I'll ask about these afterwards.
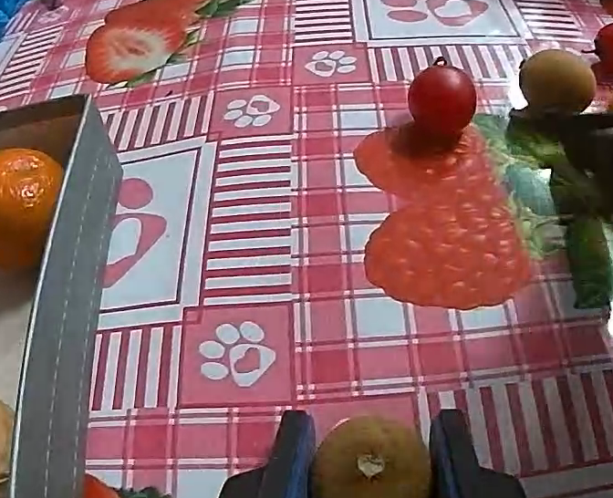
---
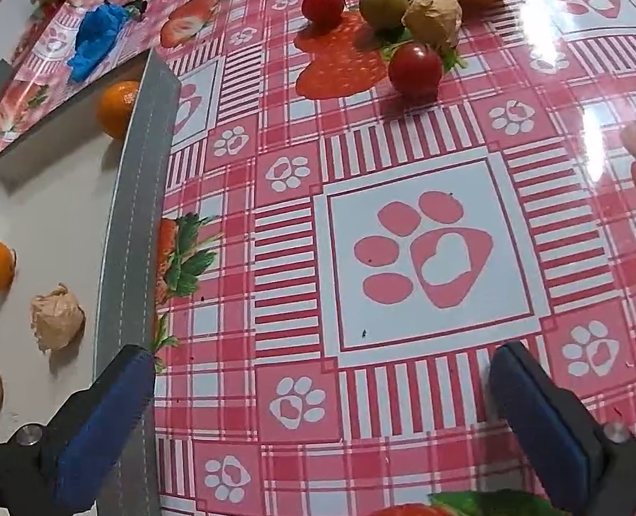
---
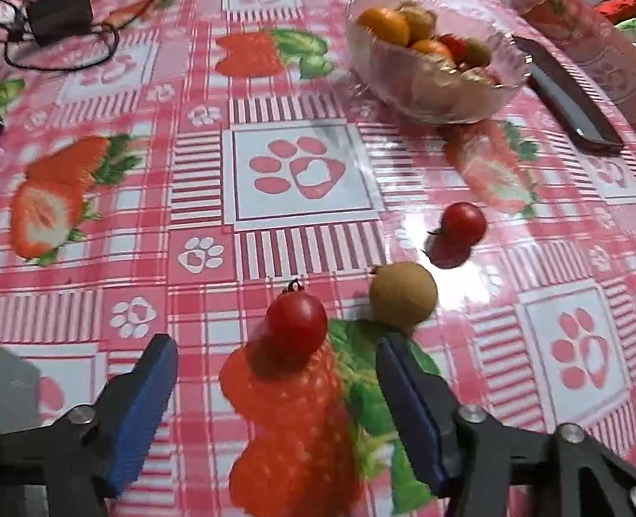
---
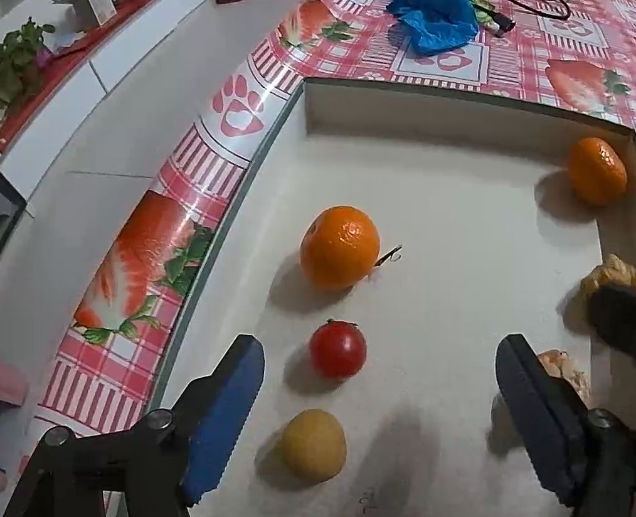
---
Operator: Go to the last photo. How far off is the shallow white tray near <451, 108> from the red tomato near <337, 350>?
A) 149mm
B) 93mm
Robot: A) 149mm
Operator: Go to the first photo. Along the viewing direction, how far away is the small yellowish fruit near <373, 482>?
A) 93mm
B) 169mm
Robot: A) 93mm
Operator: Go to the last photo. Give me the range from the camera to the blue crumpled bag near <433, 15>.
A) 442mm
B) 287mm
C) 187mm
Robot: B) 287mm
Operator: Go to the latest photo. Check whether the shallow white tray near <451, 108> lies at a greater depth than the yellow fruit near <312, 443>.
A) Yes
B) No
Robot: A) Yes
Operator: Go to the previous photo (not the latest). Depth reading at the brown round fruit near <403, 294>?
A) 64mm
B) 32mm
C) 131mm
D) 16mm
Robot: C) 131mm
